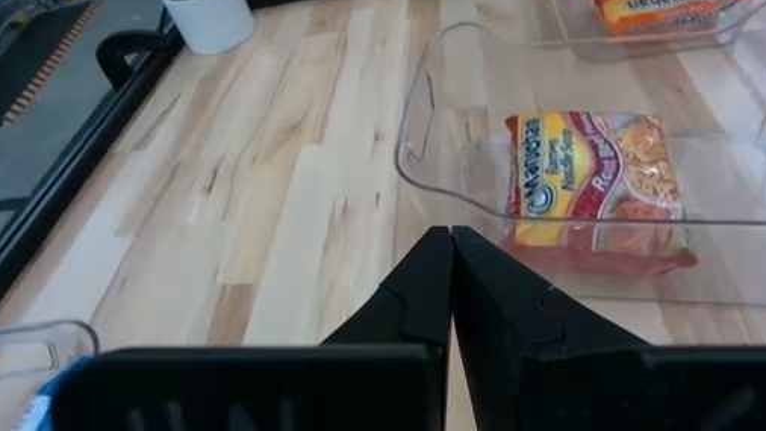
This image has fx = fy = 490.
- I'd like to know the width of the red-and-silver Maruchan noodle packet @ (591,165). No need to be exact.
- ~10 cm.
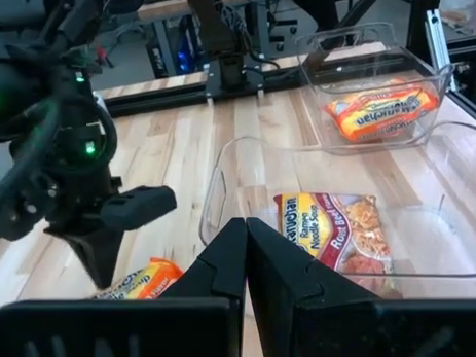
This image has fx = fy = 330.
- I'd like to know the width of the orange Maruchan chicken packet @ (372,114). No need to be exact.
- ~7 cm.
